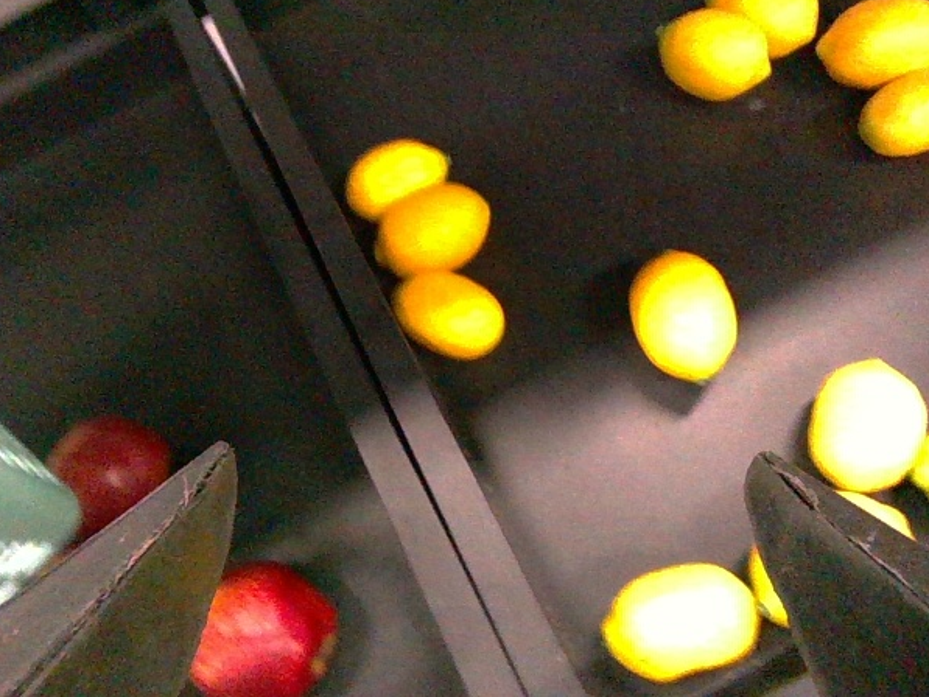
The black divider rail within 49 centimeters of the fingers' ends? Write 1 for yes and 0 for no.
1

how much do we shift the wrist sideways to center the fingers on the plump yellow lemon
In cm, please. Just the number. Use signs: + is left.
-14.5

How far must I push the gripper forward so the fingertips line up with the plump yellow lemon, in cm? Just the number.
26.7

